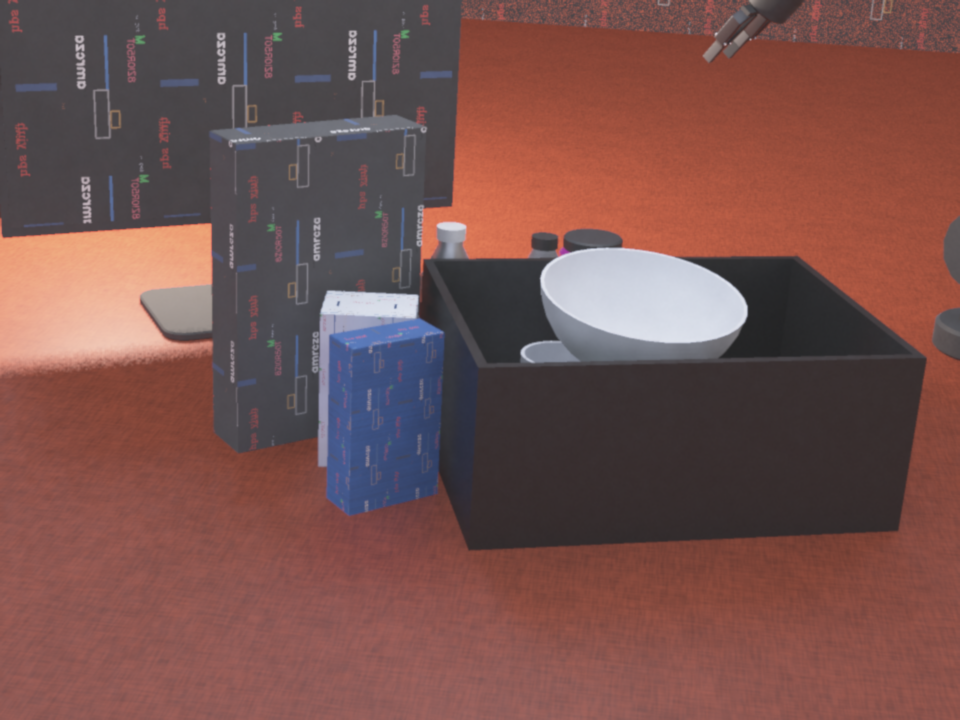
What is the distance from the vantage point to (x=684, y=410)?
1307 millimetres

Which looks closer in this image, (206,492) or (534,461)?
(534,461)

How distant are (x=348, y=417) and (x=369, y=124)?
309 mm

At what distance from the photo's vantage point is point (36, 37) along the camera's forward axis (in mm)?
1648

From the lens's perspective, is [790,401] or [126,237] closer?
[790,401]

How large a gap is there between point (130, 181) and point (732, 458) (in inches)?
31.52

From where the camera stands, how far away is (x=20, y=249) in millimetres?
2050

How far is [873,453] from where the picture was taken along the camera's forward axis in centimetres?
135.8

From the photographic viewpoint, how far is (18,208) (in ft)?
5.591

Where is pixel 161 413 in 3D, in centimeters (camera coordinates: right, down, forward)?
(-32.6, 5.5, 156.0)

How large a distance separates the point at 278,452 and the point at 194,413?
5.09 inches

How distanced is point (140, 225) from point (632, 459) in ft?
2.415

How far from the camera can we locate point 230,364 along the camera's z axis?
4.784ft

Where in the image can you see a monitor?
(188, 73)

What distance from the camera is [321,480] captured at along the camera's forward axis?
143.2 centimetres

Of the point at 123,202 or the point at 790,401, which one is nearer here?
the point at 790,401

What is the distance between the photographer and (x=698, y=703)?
1.115m

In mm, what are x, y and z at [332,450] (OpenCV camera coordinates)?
(-133, 81, 1371)
